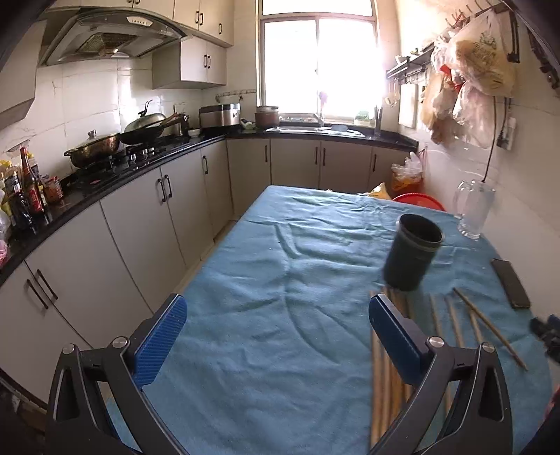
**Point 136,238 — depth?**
32.7 inches

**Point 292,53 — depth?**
60.8 inches

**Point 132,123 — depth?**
36.6 inches

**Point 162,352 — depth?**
3.0 inches

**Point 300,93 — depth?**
69.5 inches

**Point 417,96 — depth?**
41.7 inches

